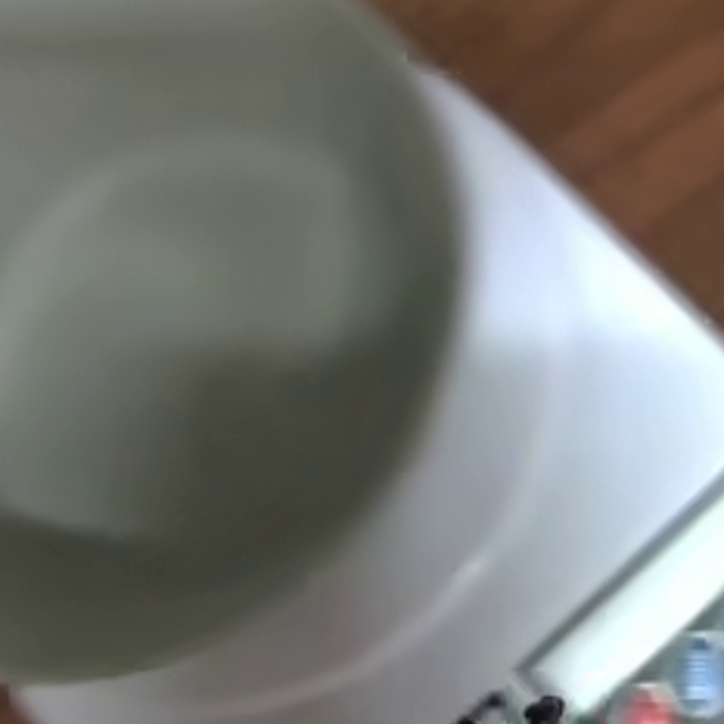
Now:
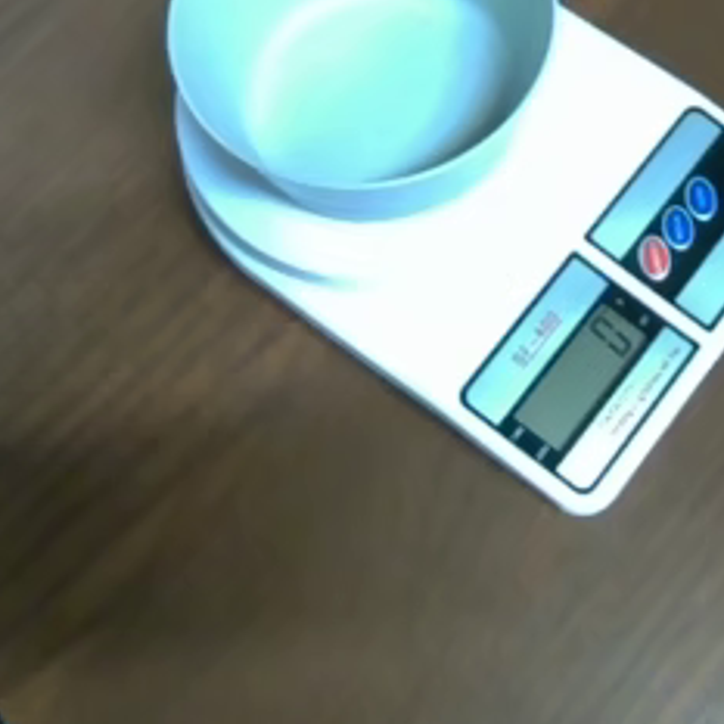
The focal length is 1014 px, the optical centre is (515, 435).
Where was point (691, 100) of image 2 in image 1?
out of view
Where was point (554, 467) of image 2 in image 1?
out of view
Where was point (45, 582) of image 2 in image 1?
out of view
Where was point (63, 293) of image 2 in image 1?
out of view
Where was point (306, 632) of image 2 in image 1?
out of view
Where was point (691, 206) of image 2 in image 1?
out of view
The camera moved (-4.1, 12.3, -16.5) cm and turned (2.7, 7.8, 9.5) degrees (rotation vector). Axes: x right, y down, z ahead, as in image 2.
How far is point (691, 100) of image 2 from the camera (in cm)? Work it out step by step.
Match in image 1: out of view, so can't triangulate
Estimated depth ~ 36.8 cm
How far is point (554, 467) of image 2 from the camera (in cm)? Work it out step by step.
Match in image 1: out of view, so can't triangulate
Estimated depth ~ 33.6 cm
